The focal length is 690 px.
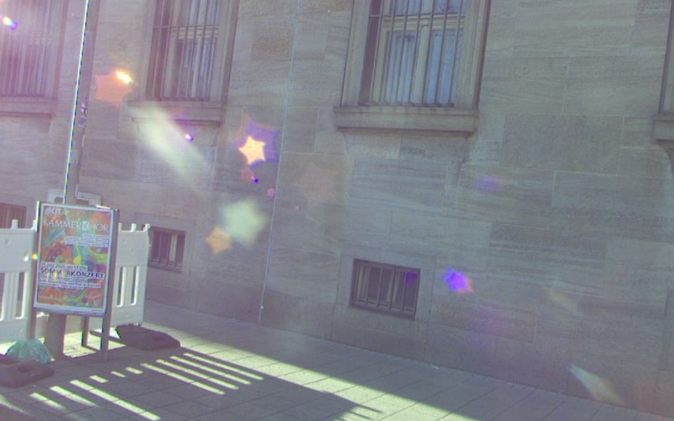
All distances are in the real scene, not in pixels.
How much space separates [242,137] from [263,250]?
1.41 meters

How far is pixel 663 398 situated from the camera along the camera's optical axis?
6.09m

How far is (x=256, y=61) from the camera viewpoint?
869cm

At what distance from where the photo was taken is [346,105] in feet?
26.0

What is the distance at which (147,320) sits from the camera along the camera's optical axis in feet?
25.0

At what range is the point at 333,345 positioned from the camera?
763 centimetres

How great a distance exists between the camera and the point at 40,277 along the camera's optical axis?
5705 mm

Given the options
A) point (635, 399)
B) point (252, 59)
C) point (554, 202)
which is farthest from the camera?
point (252, 59)

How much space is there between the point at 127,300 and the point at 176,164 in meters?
2.80

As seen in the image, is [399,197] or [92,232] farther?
[399,197]

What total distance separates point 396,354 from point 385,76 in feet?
10.1

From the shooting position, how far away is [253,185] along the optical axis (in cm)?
856

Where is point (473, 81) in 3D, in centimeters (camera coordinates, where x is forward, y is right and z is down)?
(719, 140, -127)

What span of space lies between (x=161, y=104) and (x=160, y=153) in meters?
0.64

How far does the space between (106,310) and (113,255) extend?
17.7 inches

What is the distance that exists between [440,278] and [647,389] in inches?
85.2

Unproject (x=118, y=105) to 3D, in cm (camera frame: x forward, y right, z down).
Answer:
(990, -315, -145)

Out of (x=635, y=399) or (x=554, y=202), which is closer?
(x=635, y=399)

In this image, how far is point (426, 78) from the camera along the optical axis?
7.46 m

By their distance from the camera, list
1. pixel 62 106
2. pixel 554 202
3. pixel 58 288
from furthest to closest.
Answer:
pixel 62 106
pixel 554 202
pixel 58 288

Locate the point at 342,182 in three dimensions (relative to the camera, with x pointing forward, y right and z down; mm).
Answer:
(7935, 54, -307)

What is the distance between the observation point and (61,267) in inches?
225
